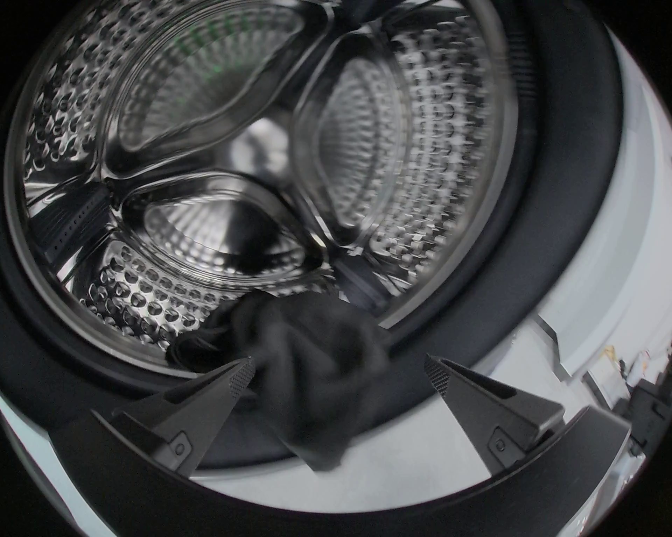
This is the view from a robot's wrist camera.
The direct distance between the perforated steel drum seen at (210, 140) and the point at (468, 376) works out to 31.6 centimeters.
Between the point at (404, 364) and the perforated steel drum seen at (210, 140), the one that lies farther from the camera is the perforated steel drum seen at (210, 140).
The estimated depth of the point at (369, 240) from the camera is 37.8 centimeters.
In this image, the depth of the point at (468, 376) is roughly 5.9 centimeters.
The camera sees the point at (282, 166) at a depth of 22.4 centimeters.
